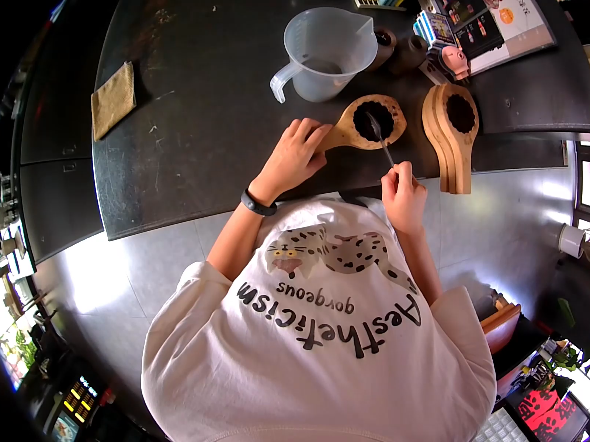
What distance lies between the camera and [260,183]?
1.131ft

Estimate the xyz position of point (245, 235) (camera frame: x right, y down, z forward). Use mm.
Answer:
(-81, 24, 361)

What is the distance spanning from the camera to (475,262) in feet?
4.985

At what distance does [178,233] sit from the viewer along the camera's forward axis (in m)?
1.343

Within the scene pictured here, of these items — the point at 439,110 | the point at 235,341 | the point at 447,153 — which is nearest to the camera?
the point at 235,341

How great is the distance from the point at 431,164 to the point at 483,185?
140.3 centimetres

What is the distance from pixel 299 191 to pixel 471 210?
1602mm

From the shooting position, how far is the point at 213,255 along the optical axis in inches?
14.16

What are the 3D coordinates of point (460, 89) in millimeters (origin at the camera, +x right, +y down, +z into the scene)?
(303, -258, 287)

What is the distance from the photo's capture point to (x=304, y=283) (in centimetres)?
22.3

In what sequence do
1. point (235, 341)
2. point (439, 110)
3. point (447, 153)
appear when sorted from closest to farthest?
1. point (235, 341)
2. point (439, 110)
3. point (447, 153)

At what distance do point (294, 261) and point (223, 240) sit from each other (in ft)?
0.543

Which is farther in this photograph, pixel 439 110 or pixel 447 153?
pixel 447 153

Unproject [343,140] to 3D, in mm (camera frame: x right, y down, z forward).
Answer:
(79, -137, 360)

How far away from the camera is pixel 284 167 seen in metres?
0.334

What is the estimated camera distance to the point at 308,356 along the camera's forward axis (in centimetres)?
16.1

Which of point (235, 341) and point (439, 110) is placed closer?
point (235, 341)

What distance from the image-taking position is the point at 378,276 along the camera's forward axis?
246 millimetres

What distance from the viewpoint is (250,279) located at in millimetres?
233

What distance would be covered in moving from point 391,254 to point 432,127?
0.874 feet

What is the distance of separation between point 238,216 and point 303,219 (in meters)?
0.105

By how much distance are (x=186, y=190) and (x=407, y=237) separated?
1.340 ft
